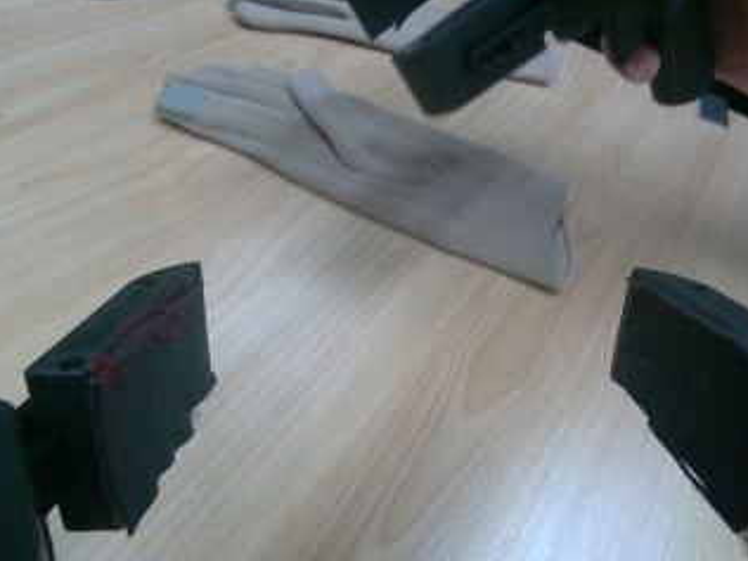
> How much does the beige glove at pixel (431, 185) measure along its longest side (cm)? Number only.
23.9
